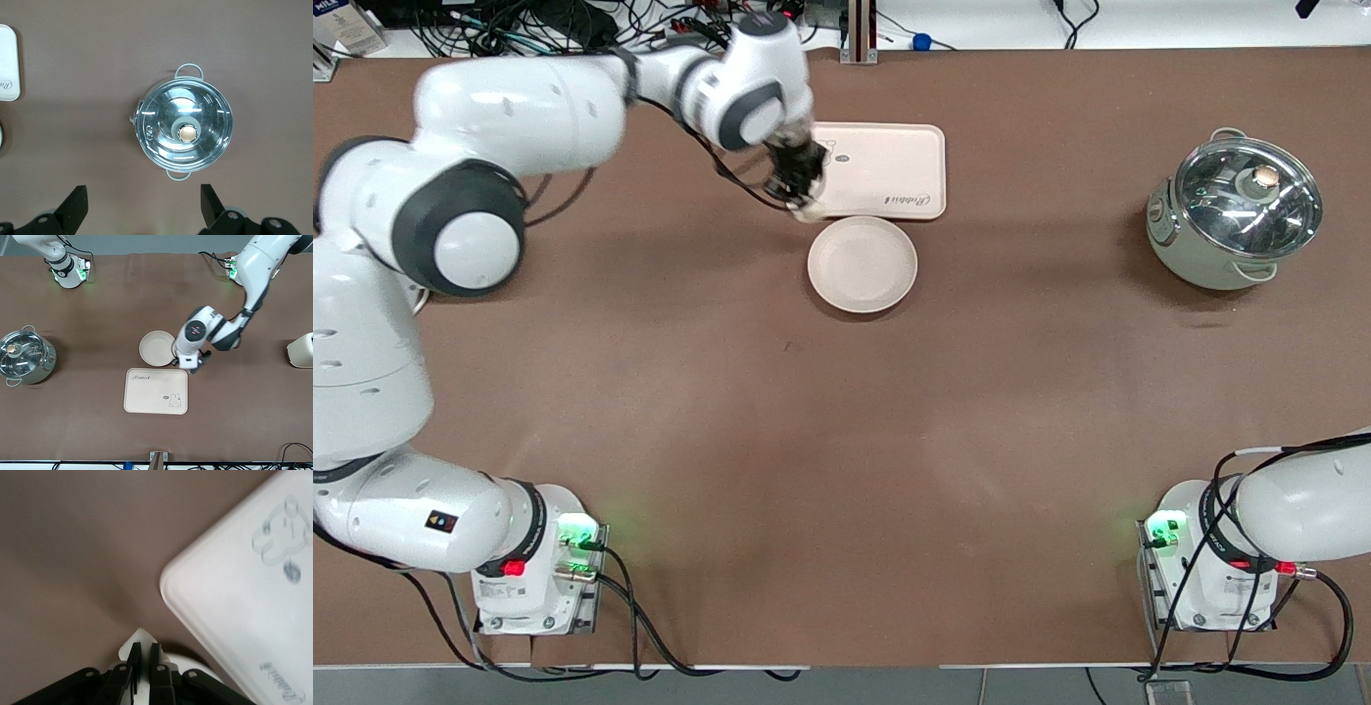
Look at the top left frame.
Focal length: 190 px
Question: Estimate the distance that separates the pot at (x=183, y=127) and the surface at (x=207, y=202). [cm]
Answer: 31.5 centimeters.

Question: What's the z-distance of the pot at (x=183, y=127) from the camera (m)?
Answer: 0.439 meters.

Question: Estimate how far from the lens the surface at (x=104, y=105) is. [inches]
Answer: 23.8 inches.

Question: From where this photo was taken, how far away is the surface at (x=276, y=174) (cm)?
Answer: 64.3 centimeters.

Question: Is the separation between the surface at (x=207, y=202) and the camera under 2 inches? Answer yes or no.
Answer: No.

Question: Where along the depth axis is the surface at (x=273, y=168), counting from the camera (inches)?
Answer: 25.2 inches.

